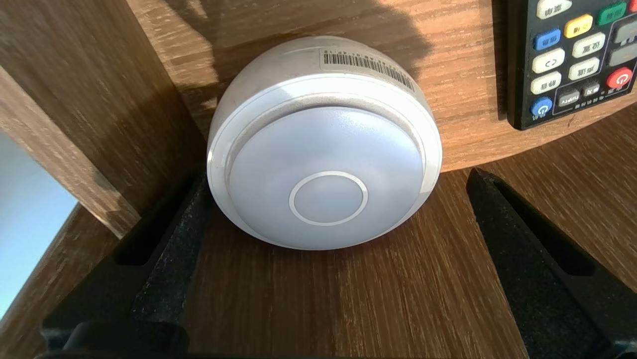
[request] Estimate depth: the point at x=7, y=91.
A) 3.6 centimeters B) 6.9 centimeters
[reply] B
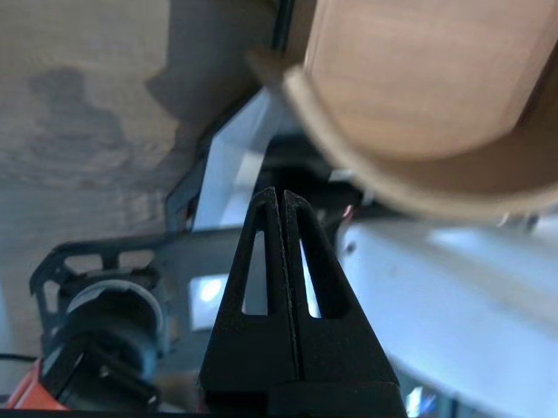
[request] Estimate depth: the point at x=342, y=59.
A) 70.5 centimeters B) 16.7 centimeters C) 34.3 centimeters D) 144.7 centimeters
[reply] C
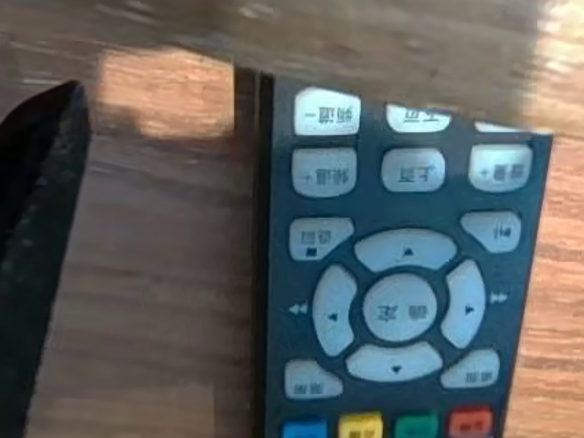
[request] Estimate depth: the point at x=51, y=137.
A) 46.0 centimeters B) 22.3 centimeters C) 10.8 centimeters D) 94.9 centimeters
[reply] C
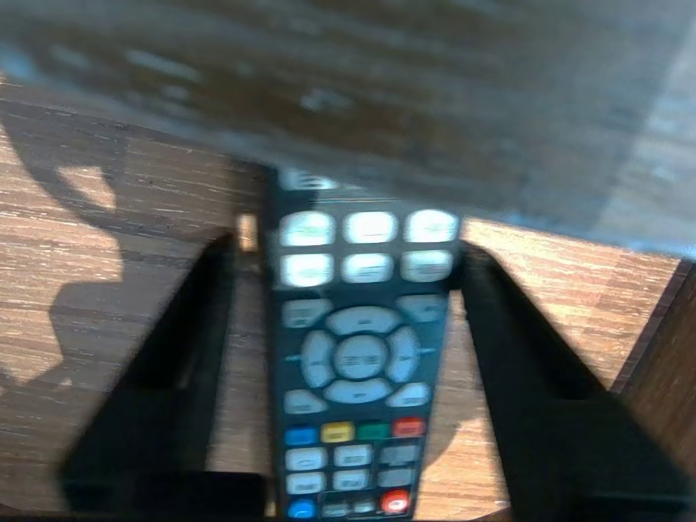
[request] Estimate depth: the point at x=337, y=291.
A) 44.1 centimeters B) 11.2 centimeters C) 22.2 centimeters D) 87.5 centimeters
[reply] B
